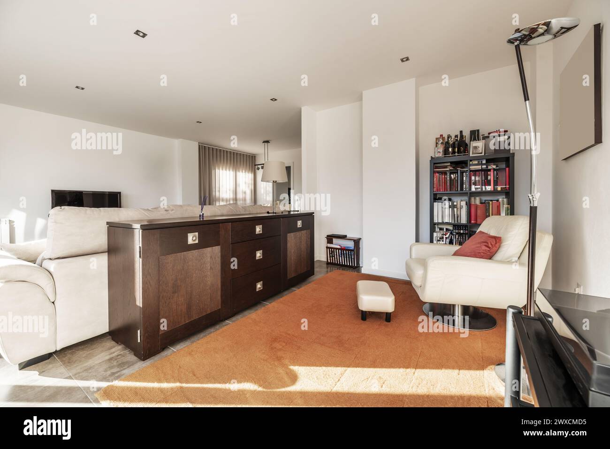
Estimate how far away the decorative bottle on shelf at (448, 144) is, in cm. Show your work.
Edge pixels: (447, 134), (447, 155)
Actual size ≈ 27.7 cm
Apparent size = 155 - 134 = 21 px
Focal length ≈ 260 px
Distance = focal length * actual size / apparent size = 260 * 27.7 / 21 = 343.0 cm
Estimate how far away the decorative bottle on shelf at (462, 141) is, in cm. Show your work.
Edge pixels: (462, 130), (462, 154)
Actual size ≈ 30.2 cm
Apparent size = 154 - 130 = 24 px
Distance = focal length * actual size / apparent size = 260 * 30.2 / 24 = 327.2 cm
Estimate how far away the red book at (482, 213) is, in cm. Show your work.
Edge pixels: (480, 203), (480, 224)
Actual size ≈ 24.9 cm
Apparent size = 224 - 203 = 21 px
Distance = focal length * actual size / apparent size = 260 * 24.9 / 21 = 308.3 cm
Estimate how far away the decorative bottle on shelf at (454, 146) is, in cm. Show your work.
Edge pixels: (454, 135), (453, 155)
Actual size ≈ 25.8 cm
Apparent size = sqrt((454 - 453)^2 + (155 - 135)^2) = 20 px
Distance = focal length * actual size / apparent size = 260 * 25.8 / 20 = 335.4 cm
